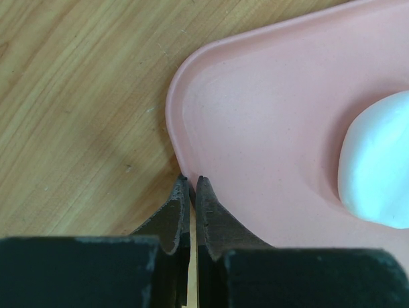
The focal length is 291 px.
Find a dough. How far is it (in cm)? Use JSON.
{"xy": [397, 160], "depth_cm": 15.5}
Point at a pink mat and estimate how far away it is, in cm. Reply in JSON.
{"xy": [284, 73], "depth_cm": 15.4}
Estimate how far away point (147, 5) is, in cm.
13.9
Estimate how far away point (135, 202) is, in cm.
15.4
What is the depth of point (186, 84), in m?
0.145
